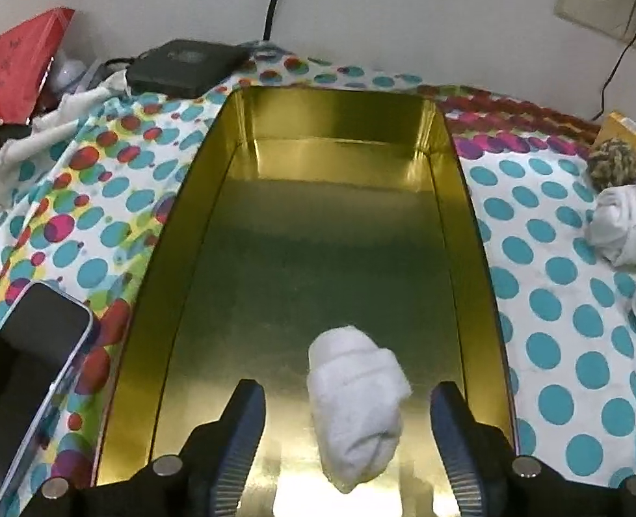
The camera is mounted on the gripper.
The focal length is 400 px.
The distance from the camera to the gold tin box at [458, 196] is 0.220m.
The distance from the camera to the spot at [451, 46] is 0.378m.
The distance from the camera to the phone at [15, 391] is 0.174m.
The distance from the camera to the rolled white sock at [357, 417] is 0.136m.
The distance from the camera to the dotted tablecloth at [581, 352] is 0.202m.
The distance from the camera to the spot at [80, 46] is 0.445m.
